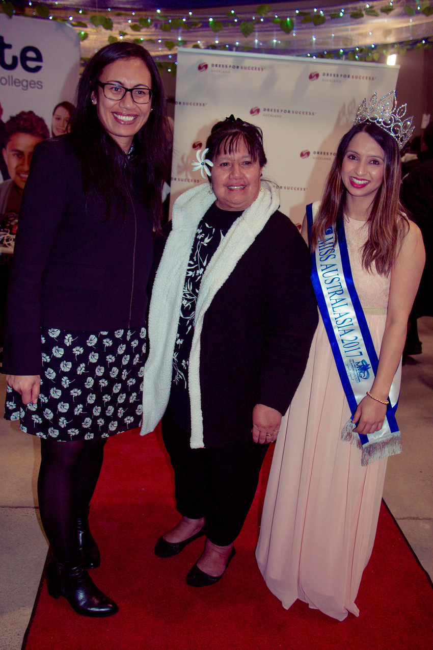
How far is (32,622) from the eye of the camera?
146cm

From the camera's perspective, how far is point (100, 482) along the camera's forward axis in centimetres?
218

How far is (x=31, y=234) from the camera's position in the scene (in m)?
1.19

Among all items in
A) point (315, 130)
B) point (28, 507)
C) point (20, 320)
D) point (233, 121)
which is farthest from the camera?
point (315, 130)

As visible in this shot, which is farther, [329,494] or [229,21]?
[229,21]

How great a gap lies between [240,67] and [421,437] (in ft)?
8.34

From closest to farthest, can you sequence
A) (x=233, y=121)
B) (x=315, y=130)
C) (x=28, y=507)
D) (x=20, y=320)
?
1. (x=20, y=320)
2. (x=233, y=121)
3. (x=28, y=507)
4. (x=315, y=130)

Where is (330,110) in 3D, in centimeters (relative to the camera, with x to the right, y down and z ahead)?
(76, -142, 329)

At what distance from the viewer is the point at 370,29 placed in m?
3.57

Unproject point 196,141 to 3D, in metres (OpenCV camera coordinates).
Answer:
(-0.13, -1.22, 3.30)

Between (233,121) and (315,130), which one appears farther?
(315,130)

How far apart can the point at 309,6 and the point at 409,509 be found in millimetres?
3618

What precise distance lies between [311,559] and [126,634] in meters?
0.59

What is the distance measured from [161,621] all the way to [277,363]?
0.87 m

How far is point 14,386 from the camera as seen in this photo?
125 cm

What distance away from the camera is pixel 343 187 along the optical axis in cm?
145

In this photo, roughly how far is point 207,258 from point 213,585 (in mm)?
1091

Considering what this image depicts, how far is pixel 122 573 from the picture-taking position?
1.68m

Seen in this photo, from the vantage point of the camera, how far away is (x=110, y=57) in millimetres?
1280

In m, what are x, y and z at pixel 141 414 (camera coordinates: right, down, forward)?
(-0.23, 0.28, 1.54)

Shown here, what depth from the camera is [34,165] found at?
1.20 meters

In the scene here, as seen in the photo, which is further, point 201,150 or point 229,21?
point 229,21

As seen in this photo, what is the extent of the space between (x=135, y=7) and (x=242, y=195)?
3.18m
